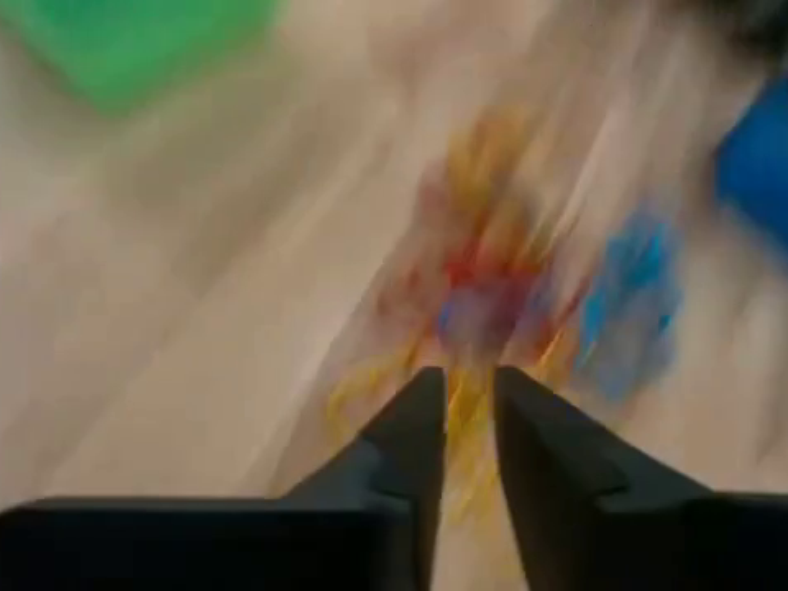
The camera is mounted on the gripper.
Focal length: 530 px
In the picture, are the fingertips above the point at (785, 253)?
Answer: no
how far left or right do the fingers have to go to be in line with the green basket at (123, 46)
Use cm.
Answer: left: 14.1 cm
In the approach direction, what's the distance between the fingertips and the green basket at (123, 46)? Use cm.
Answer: 15.4 cm
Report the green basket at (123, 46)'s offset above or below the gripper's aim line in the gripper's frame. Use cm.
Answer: up: 8.0 cm
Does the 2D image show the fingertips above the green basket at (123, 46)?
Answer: no
